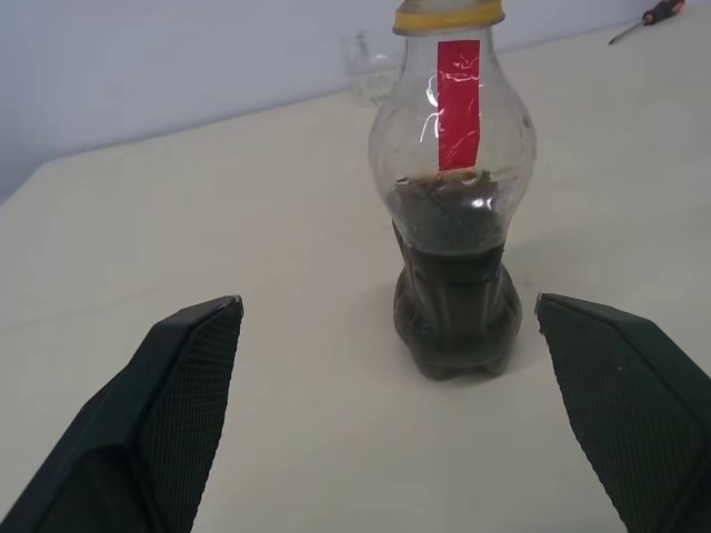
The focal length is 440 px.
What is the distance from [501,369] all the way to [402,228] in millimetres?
85

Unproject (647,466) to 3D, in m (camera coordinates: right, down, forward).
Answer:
(0.045, 0.031, 0.066)

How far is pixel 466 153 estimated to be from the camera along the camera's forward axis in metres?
0.146

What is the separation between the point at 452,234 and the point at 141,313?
22.4 cm

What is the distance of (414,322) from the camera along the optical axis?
0.625 ft

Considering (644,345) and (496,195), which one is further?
(496,195)

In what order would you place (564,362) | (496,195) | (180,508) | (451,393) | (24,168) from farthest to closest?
1. (24,168)
2. (451,393)
3. (496,195)
4. (564,362)
5. (180,508)

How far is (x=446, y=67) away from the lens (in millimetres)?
136

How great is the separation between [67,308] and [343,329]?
0.213 meters

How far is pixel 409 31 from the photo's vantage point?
0.448 ft

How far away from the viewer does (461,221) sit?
0.503 ft

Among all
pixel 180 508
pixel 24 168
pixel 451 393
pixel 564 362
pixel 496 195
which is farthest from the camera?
pixel 24 168

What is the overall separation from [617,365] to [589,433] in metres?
0.017

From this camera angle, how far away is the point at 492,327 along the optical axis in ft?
0.602

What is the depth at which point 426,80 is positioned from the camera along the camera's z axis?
0.140 m

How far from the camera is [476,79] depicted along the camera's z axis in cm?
13.7

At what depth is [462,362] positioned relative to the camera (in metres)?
0.189

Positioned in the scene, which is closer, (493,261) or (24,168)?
(493,261)

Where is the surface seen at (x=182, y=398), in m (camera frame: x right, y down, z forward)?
(-0.027, 0.021, 0.069)

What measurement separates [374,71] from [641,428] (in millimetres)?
491

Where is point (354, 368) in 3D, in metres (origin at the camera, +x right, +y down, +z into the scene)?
(0.000, 0.049, 0.216)
